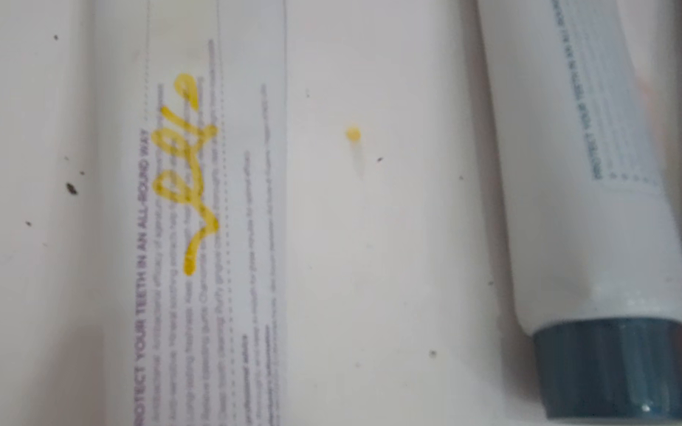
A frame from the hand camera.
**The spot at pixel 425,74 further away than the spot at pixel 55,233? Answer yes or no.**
yes

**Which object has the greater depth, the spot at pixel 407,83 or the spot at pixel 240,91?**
the spot at pixel 407,83

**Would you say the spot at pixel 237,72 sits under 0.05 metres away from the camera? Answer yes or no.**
no

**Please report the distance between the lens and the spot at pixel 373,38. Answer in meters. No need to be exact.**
0.14 metres

